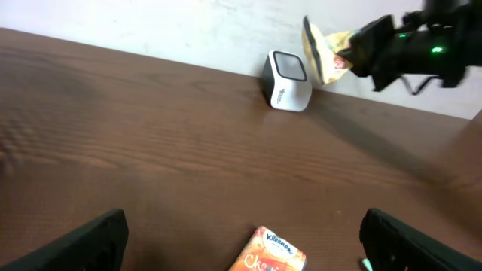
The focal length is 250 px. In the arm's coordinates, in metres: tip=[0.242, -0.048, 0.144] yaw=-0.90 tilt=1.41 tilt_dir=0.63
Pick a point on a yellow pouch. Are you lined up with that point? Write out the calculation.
Yellow pouch: pixel (324, 49)
Going straight down, the gripper lands: below the picture
Error right in the picture: about 0.132 m
Error up in the picture: about 0.338 m
Picture right, in the arm's axes = (cos(yaw), sin(yaw)) = (cos(-0.90), sin(-0.90)) = (0.622, -0.783)
Picture up, in the arm's axes = (-sin(yaw), cos(yaw)) = (0.783, 0.622)
Move = error right * picture right + error up * picture up = 0.132 * (0.622, -0.783) + 0.338 * (0.783, 0.622) = (0.347, 0.107) m
Target = tip + move = (0.242, -0.048) + (0.347, 0.107) = (0.589, 0.059) m
Distance to move = sqrt(0.347^2 + 0.107^2) = 0.363 m
Lined up (within 0.02 m)? 0.363 >= 0.02, so no
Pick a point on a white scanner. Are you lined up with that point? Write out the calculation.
White scanner: pixel (287, 81)
Going straight down, the gripper lands: below the picture
Error right in the picture: about 0.115 m
Error up in the picture: about 0.398 m
Picture right, in the arm's axes = (cos(yaw), sin(yaw)) = (cos(-0.90), sin(-0.90)) = (0.622, -0.783)
Picture up, in the arm's axes = (-sin(yaw), cos(yaw)) = (0.783, 0.622)
Move = error right * picture right + error up * picture up = 0.115 * (0.622, -0.783) + 0.398 * (0.783, 0.622) = (0.383, 0.158) m
Target = tip + move = (0.242, -0.048) + (0.383, 0.158) = (0.625, 0.110) m
Distance to move = sqrt(0.383^2 + 0.158^2) = 0.414 m
Lined up (within 0.02 m)? 0.414 >= 0.02, so no
